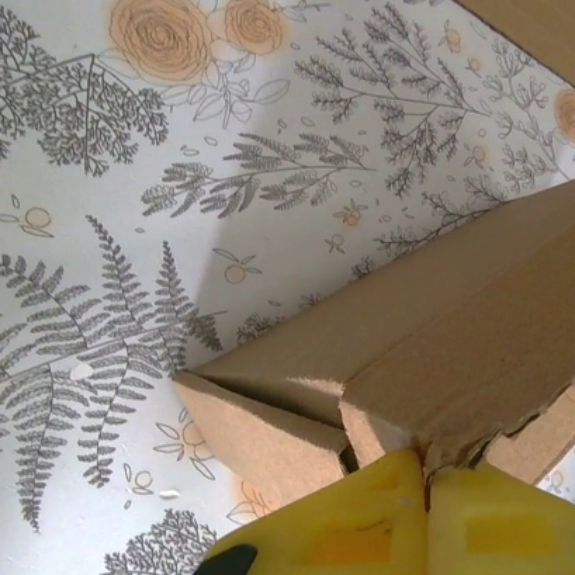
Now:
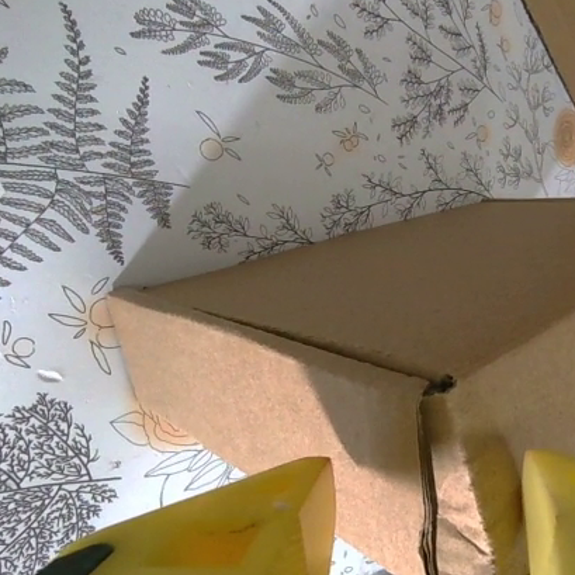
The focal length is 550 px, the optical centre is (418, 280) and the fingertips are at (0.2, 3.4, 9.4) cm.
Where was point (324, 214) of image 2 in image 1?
[349, 286]
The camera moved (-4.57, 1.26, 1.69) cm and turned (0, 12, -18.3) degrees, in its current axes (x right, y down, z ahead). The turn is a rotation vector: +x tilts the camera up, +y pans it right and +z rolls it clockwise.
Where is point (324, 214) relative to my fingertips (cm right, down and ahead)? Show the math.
In image 1: (349, 286)
Lens distortion: small
Corrected for the turn = (349, 286) rotated by (0, -12, 18.3) degrees = (231, 244)
Disparity in x = 231 - 324 = -93 px
Pixels from centre = 231 - 418 = -187 px
Depth = (focal length * move right - pixels from centre * move ahead) / disparity = (550 * (-4.57) - (-187) * 1.69) / (-93) = (-2513.5 - (-316.03)) / (-93) = -2197.47 / (-93) = 23.6 cm
Right of the camera = (x - centre x) * depth / focal length = (324 - 418) * 23.6 / 550 = -4.0 cm
Down from the camera = (y - centre y) * depth / focal length = (214 - 280) * 23.6 / 550 = -2.8 cm
From the fingertips = (right, down, depth) - fingertips = (-4.0, -2.8, 23.6) - (0.2, 3.4, 9.4) = (-4.2, -6.2, 14.2) cm
Is that point where the fingertips would close? no
